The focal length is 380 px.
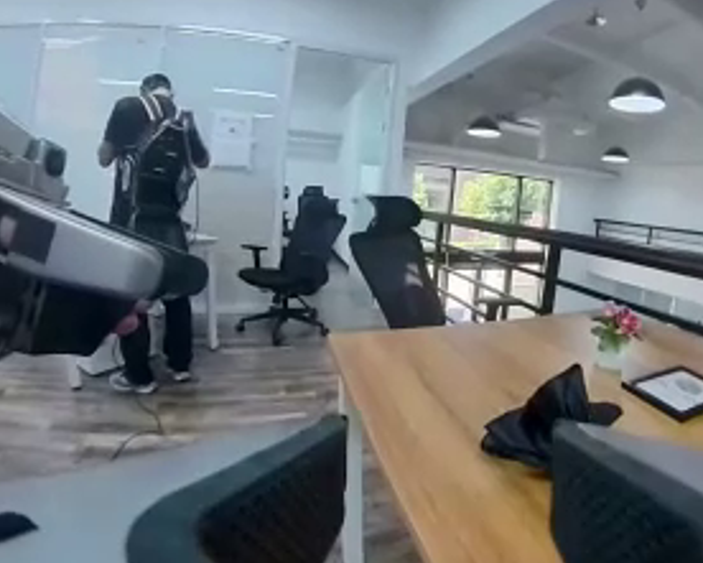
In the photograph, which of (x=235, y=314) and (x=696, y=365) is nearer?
(x=696, y=365)

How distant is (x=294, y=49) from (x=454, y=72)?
54.71 inches

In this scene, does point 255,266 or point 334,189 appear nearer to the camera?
point 255,266

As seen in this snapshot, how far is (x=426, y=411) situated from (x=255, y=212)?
9.698 feet

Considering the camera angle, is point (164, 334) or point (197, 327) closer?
point (164, 334)

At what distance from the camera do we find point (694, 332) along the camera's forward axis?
2.973 ft

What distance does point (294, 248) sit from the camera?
3173 millimetres

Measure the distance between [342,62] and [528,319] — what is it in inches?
124.63

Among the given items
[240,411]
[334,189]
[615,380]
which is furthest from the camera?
[334,189]

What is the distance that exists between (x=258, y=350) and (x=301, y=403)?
0.786 metres

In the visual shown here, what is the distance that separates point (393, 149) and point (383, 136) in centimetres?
15.5

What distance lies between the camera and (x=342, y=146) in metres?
3.746

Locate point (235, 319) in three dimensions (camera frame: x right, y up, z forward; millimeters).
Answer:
(-961, -320, 3263)

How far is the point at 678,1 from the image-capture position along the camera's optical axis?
87.00 inches

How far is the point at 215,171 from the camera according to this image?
314.6 cm

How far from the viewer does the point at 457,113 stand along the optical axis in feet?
16.530

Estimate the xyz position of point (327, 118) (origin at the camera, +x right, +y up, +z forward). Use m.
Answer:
(-0.276, 1.557, 3.567)

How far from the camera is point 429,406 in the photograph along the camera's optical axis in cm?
62.1

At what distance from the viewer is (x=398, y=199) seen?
1.685m

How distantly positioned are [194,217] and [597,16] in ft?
12.615

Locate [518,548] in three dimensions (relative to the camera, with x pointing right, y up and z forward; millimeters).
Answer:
(154, -280, 332)

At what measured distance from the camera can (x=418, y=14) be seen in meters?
2.994

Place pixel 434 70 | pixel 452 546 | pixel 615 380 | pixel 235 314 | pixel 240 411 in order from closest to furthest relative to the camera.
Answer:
pixel 452 546, pixel 615 380, pixel 240 411, pixel 434 70, pixel 235 314
